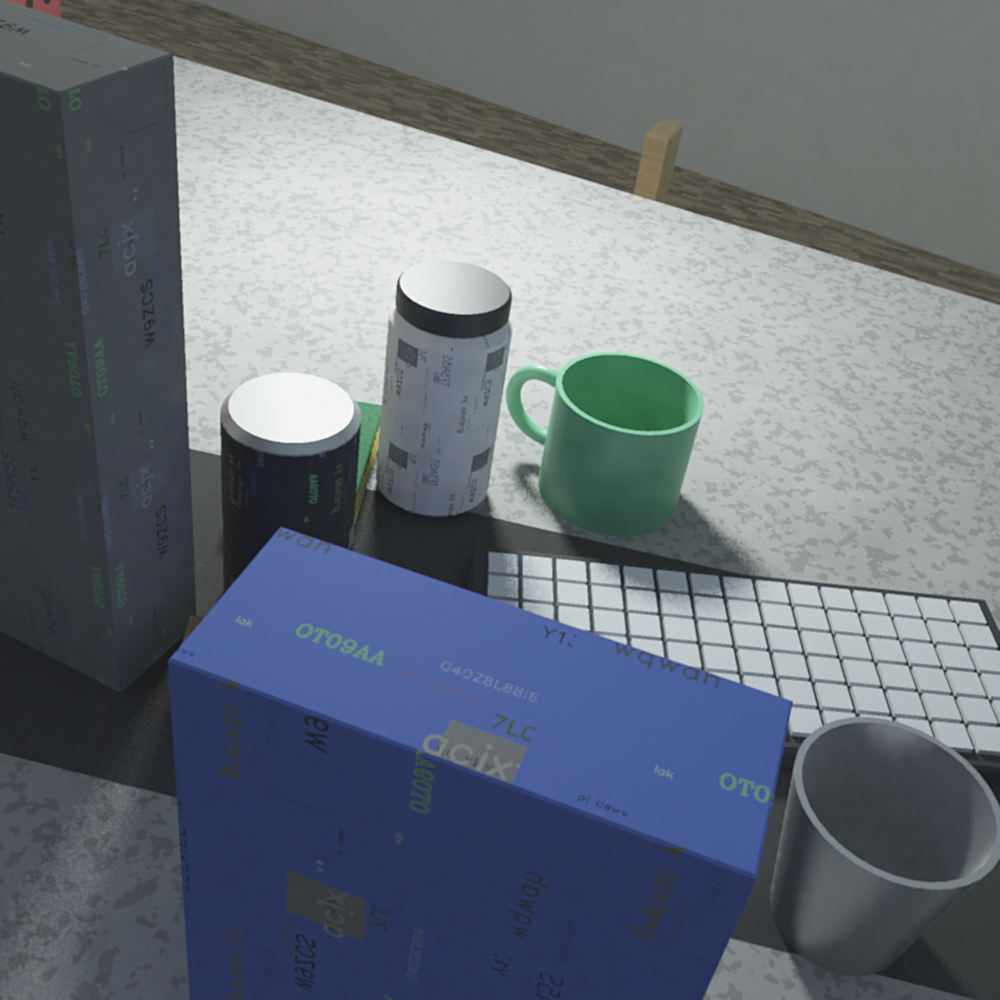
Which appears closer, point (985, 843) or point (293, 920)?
point (293, 920)

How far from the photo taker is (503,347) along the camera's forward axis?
639 millimetres

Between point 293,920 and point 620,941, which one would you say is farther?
point 293,920

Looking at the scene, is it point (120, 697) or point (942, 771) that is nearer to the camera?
point (942, 771)

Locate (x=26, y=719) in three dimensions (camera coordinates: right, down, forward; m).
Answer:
(-0.219, 0.102, 0.544)

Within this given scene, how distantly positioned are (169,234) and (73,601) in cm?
18.1

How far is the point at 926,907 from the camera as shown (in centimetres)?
44.6

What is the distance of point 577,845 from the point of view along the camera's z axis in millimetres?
294

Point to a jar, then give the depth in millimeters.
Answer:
[443, 386], 635 millimeters

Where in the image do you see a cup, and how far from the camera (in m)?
[887,825], 0.518 m

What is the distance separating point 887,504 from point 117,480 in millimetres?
497

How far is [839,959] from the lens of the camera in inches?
19.10

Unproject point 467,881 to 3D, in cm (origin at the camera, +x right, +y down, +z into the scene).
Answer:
(-0.9, 10.3, 31.8)

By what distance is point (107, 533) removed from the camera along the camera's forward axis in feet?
1.650

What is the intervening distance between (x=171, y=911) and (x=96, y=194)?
283 millimetres

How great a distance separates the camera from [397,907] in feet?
1.105

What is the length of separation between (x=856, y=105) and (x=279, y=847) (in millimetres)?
3111

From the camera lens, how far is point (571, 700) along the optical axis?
1.034 feet

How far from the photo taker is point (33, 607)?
1.830ft
